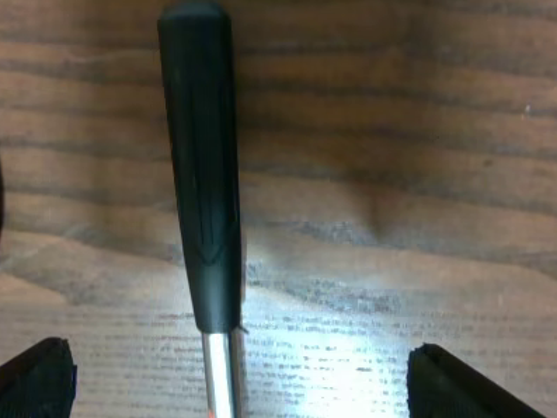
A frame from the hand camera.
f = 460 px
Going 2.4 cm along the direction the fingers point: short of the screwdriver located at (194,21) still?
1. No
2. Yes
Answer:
2
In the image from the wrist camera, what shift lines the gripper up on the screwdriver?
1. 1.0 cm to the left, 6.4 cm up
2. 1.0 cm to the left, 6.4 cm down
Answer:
1
